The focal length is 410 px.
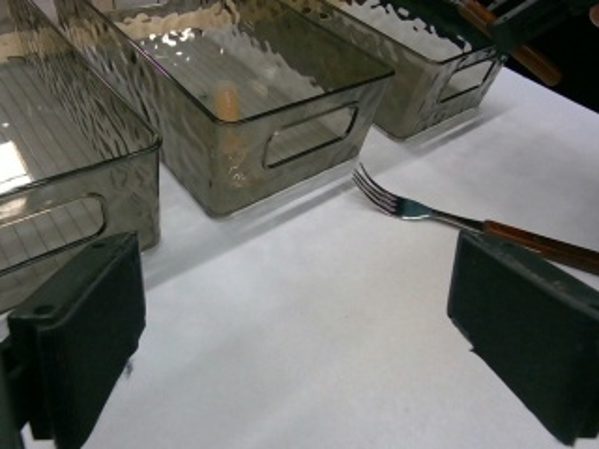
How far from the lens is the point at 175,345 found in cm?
20.4

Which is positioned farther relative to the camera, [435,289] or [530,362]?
[435,289]

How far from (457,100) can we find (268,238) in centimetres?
25.0

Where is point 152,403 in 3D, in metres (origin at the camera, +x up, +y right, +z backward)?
(-0.083, -0.068, -0.183)

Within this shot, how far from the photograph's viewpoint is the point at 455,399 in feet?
0.72

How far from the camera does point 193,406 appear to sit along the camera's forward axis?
18.6 cm

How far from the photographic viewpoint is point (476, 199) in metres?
0.34

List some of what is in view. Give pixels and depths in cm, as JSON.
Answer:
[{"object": "fork", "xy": [431, 216], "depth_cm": 30.8}]

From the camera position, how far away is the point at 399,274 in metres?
0.27

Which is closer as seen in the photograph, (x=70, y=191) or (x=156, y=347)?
(x=70, y=191)

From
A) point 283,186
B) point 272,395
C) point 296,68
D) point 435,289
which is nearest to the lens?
point 272,395

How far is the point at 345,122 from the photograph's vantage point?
34.2 cm

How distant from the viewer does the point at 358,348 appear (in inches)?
8.89

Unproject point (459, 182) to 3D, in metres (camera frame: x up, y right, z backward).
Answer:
(0.035, 0.134, -0.353)

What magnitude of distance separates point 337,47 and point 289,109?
119mm

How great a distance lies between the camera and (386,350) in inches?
9.02

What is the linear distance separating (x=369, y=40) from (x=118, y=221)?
26.1cm

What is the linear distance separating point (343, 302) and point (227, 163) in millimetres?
107
